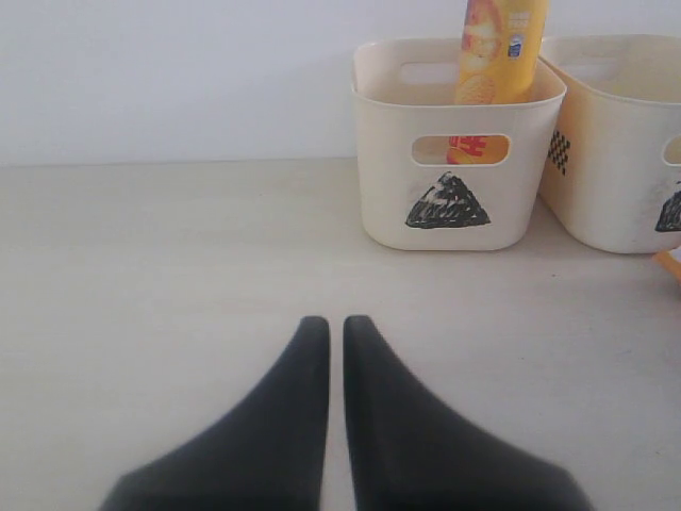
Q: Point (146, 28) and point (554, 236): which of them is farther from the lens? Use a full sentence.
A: When point (146, 28) and point (554, 236) are compared by camera distance, the farther is point (146, 28).
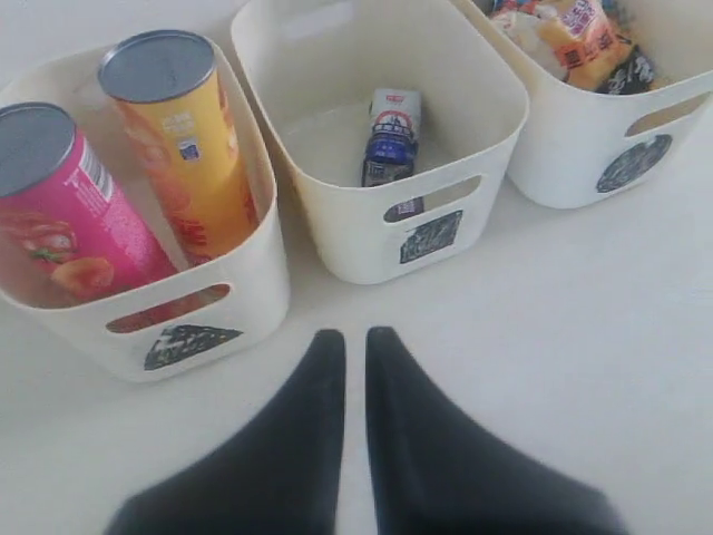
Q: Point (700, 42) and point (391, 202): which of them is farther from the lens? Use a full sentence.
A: When point (700, 42) and point (391, 202) are compared by camera distance, the farther is point (700, 42).
